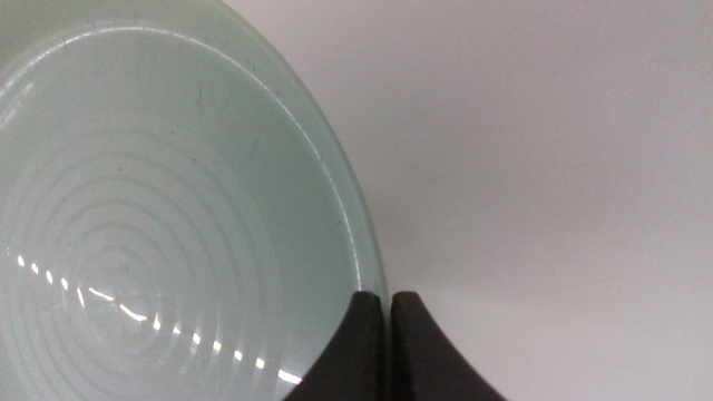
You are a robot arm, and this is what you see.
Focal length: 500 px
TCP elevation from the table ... 149 millimetres
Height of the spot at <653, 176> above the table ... 0 millimetres
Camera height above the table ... 270 millimetres
